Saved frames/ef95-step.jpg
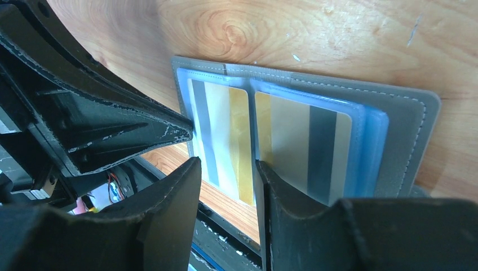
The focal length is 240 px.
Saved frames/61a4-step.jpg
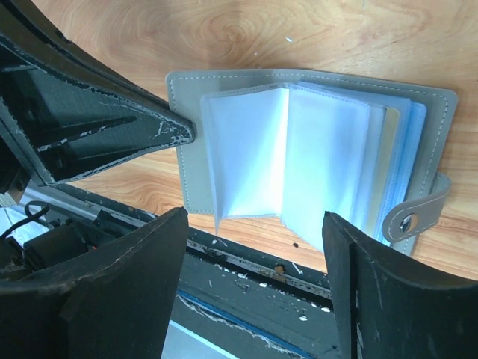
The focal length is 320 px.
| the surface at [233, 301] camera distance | 12.6 in |
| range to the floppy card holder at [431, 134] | 5.9 in |
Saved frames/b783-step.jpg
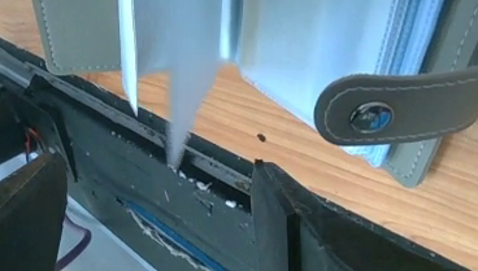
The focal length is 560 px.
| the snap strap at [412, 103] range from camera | 5.1 in |
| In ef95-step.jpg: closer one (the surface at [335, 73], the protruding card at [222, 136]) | the surface at [335, 73] |
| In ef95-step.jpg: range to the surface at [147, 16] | 7.1 in |
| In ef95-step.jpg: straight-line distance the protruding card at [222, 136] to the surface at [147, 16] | 4.3 in |
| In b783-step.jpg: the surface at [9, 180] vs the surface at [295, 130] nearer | the surface at [9, 180] |
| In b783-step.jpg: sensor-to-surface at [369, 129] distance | 5.3 in |
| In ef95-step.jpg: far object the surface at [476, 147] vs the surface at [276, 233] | the surface at [476, 147] |
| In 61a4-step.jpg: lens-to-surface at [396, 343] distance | 2.5 in |
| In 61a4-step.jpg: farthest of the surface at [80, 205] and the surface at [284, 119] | the surface at [80, 205] |
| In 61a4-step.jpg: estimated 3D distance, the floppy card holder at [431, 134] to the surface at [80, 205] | 17.1 in |
